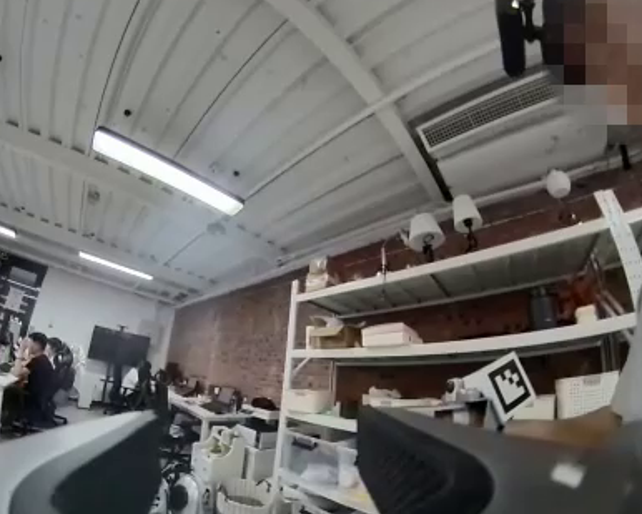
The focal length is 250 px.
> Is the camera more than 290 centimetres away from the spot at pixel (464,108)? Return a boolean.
false
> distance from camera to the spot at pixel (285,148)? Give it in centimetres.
195.3 centimetres
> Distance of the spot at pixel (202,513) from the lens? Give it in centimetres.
104.7 centimetres
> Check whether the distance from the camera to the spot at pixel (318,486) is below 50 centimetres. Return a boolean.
false
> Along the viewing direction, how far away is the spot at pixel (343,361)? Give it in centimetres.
210.0 centimetres
